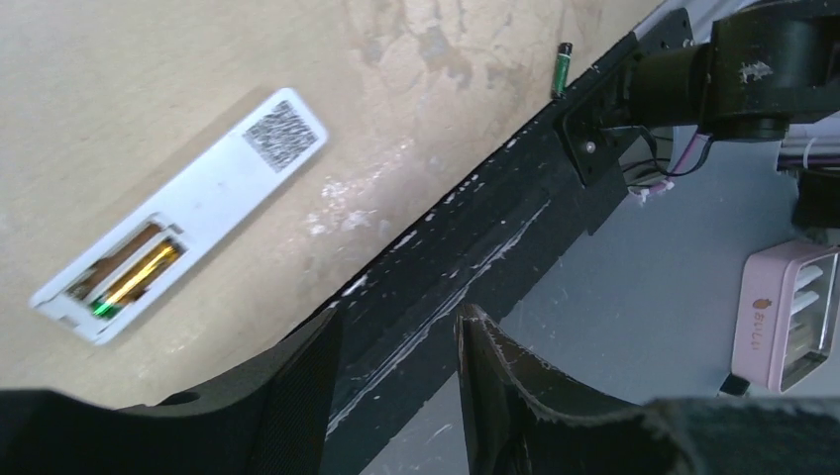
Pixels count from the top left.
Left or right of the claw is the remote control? left
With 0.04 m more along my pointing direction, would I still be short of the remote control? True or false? true
